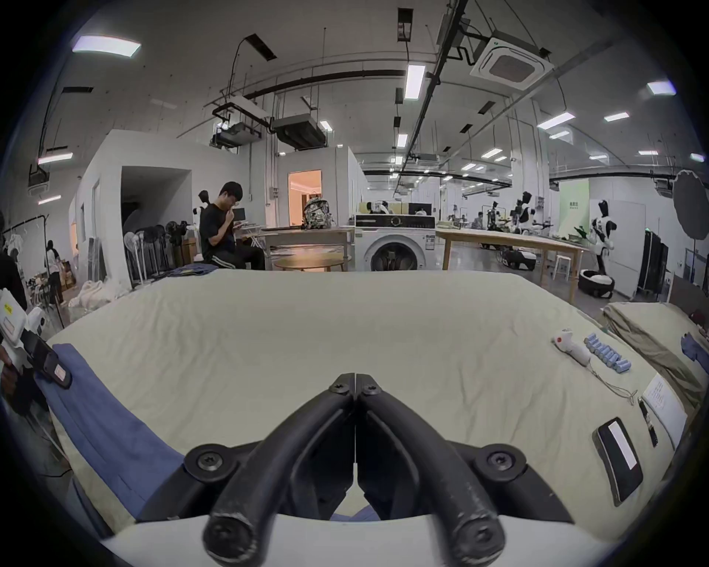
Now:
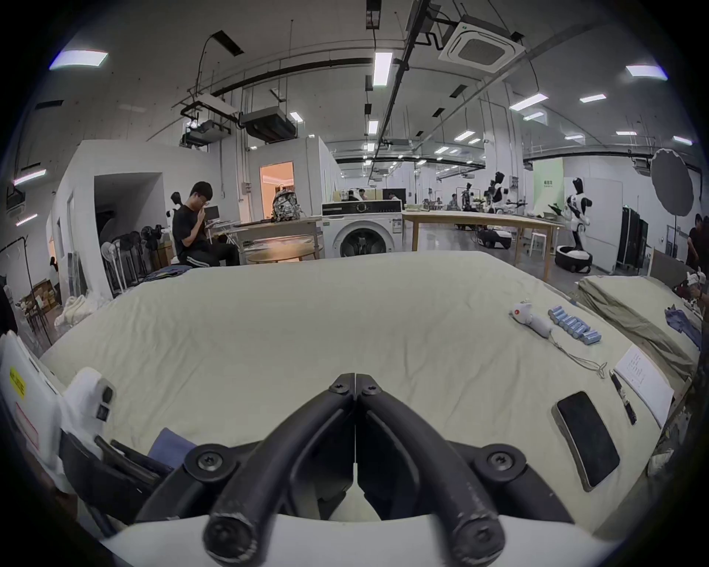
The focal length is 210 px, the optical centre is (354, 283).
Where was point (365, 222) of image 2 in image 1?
[398, 237]
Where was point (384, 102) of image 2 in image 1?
[414, 115]
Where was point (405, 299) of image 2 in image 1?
[452, 321]
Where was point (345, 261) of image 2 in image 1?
[381, 275]
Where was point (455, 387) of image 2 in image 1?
[511, 415]
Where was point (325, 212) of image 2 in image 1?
[358, 223]
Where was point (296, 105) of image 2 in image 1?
[327, 113]
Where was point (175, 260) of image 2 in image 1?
[199, 258]
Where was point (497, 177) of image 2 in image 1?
[525, 197]
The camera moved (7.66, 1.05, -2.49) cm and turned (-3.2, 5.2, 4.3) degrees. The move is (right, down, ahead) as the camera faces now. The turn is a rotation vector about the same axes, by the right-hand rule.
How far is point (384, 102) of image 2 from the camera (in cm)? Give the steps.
Same point in image 1: (414, 115)
Lens distortion: too large to triangulate
Estimated depth ≈ 600.3 cm
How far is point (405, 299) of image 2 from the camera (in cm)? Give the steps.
Same point in image 1: (452, 321)
Lens distortion: too large to triangulate
Estimated depth ≈ 56.1 cm
